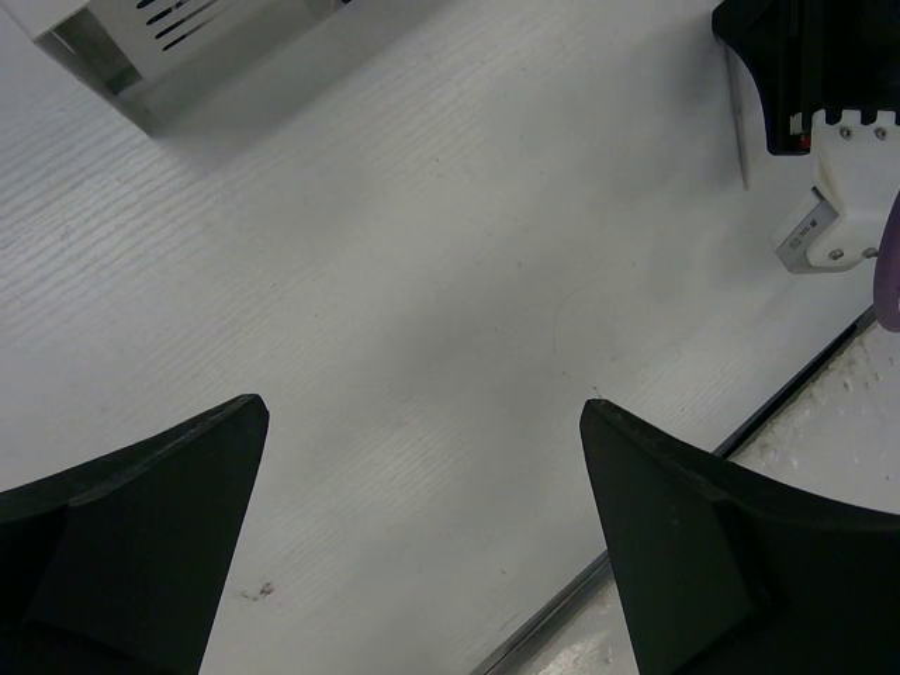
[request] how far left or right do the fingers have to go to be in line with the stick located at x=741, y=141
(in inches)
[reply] 7.7 right
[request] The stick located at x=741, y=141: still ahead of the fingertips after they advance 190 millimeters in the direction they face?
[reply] Yes
